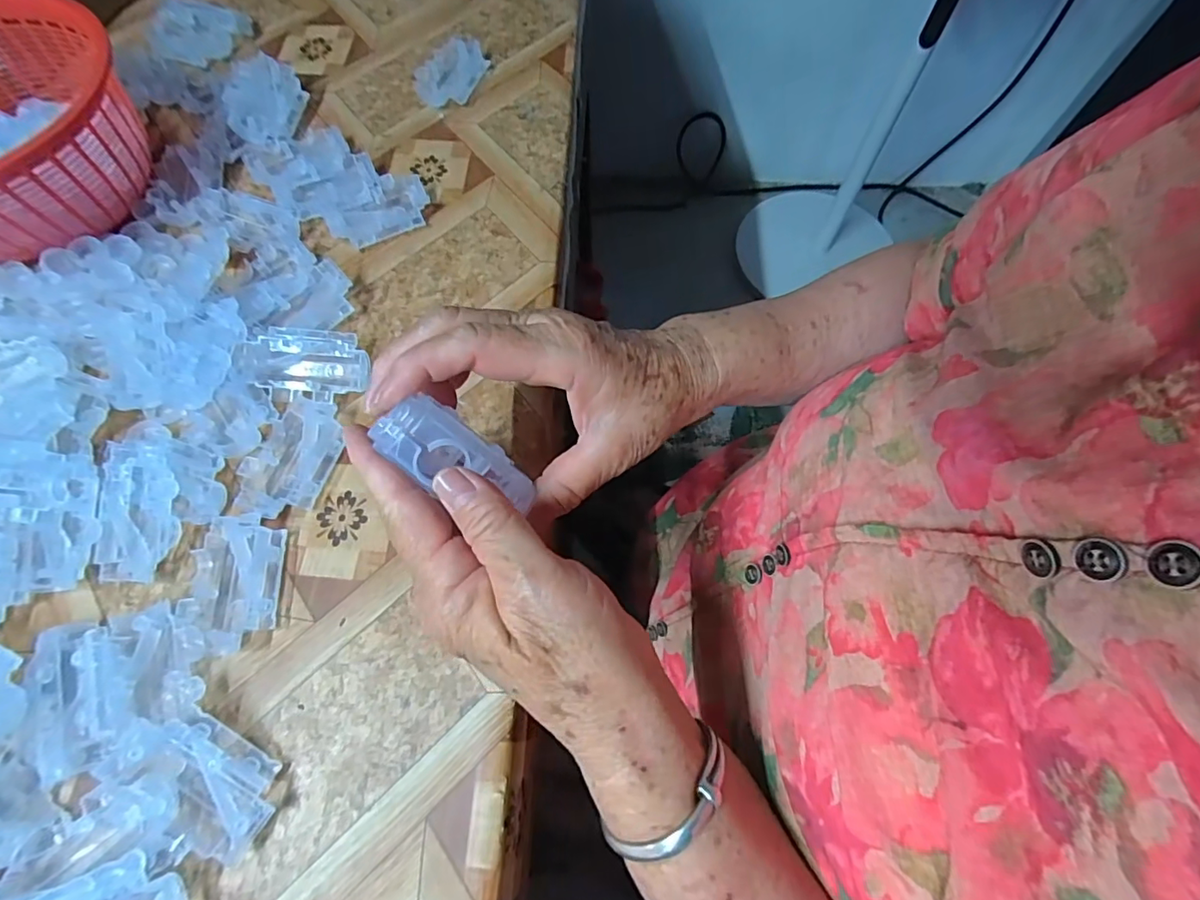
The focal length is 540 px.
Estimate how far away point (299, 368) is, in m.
0.311
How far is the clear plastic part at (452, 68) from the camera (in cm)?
44.0
